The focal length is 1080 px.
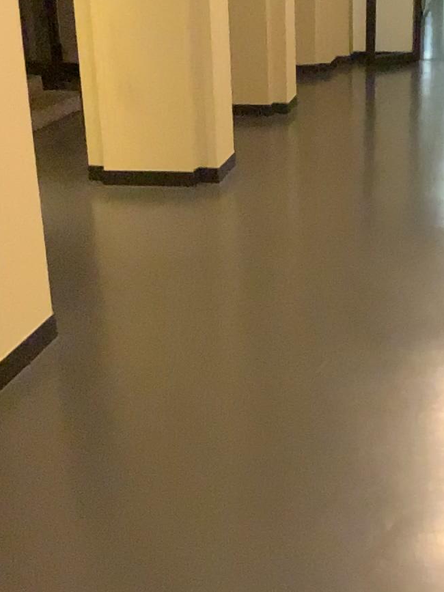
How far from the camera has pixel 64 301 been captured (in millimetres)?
4498

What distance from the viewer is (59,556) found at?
2.62 meters

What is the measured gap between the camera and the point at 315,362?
148 inches

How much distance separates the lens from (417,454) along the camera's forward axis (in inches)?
120

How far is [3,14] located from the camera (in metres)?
3.68

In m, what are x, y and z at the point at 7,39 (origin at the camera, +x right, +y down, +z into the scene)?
(-0.70, -0.84, 3.70)

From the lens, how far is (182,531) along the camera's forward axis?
2.71 m

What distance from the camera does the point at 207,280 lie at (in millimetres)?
4676

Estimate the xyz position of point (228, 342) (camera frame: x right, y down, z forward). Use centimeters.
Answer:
(2, 17, 398)

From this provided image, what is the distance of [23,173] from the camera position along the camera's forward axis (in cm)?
383

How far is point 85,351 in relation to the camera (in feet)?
12.9
